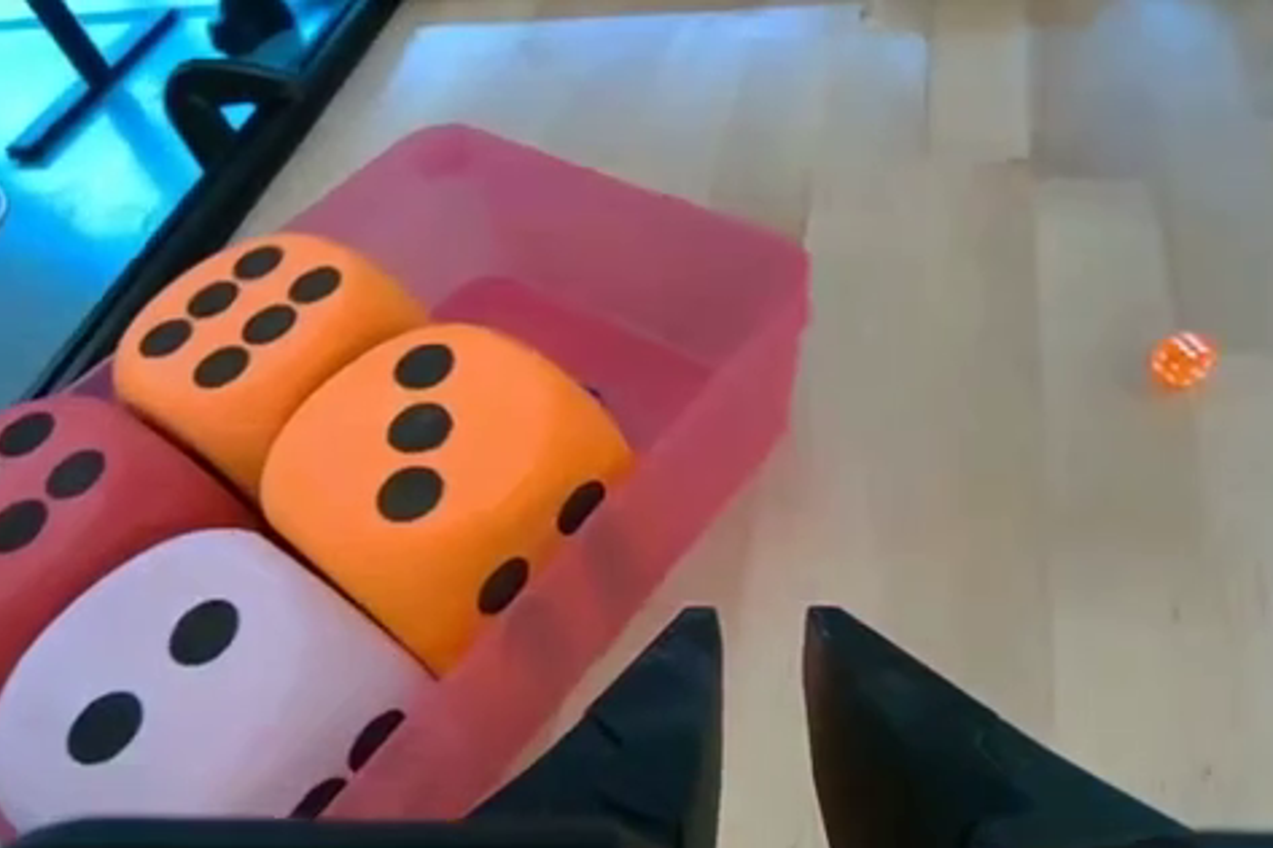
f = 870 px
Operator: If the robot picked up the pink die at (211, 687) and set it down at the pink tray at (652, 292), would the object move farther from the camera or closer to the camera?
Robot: Farther
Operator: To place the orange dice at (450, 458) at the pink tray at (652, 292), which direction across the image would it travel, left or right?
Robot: Right
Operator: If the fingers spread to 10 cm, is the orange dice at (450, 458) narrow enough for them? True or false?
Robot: True
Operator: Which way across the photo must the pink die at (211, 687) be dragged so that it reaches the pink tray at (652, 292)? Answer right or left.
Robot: Right
